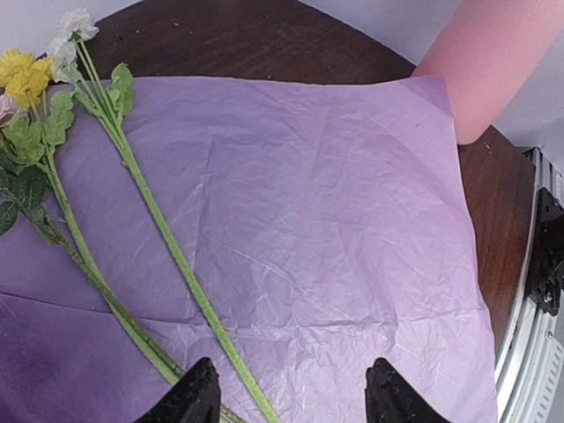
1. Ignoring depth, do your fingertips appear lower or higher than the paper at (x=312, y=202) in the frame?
lower
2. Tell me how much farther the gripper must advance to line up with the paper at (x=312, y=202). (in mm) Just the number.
178
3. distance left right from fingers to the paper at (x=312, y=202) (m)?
0.016 right
